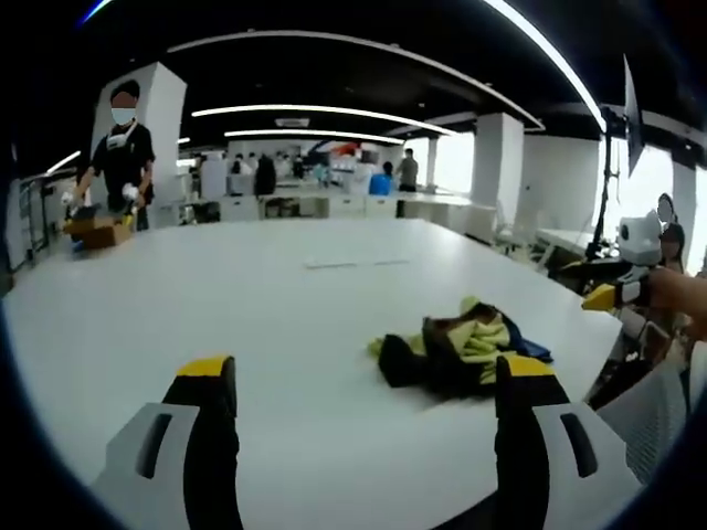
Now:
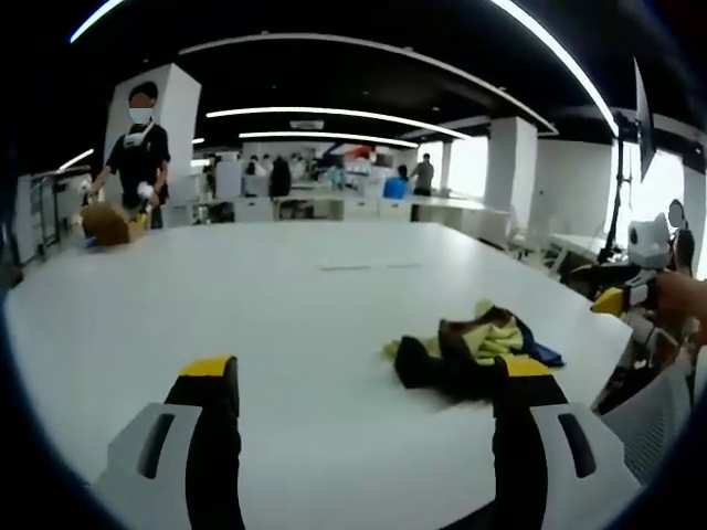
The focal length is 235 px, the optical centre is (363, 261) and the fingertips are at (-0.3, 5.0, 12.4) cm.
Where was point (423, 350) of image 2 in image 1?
[407, 348]
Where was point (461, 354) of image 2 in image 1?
[446, 352]
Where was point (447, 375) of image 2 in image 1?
[432, 372]
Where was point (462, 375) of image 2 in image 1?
[446, 372]
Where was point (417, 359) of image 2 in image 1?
[401, 357]
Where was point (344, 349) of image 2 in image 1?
[329, 348]
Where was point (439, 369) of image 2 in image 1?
[423, 366]
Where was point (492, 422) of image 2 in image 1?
[493, 421]
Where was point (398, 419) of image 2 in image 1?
[384, 418]
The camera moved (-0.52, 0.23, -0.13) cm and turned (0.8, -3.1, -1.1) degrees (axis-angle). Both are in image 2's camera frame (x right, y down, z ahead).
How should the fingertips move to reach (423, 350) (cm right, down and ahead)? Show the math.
Match in image 1: (407, 348)
Lens distortion: small
With the camera's turn undone = (407, 348) rotated by (-0.8, 3.1, 1.1) degrees = (419, 354)
Disparity in x = 419 - 423 = -4 px, too small to triangulate
Estimated depth ≈ 27.0 cm
Right of the camera ≈ 7.4 cm
Down from the camera ≈ 11.1 cm
Offset = (right, down, depth) - fingertips = (7.4, 11.1, 27.0) - (-0.3, 5.0, 12.4) = (7.7, 6.1, 14.6) cm
If I closed now, would that point be between the fingertips? no
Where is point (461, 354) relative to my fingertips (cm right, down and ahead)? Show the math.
Match in image 1: (446, 352)
Lens distortion: too large to triangulate
Estimated depth ≈ 25.2 cm
Right of the camera ≈ 11.9 cm
Down from the camera ≈ 11.4 cm
Offset = (right, down, depth) - fingertips = (11.9, 11.4, 25.2) - (-0.3, 5.0, 12.4) = (12.2, 6.4, 12.8) cm
If I closed now, would that point be between the fingertips? no
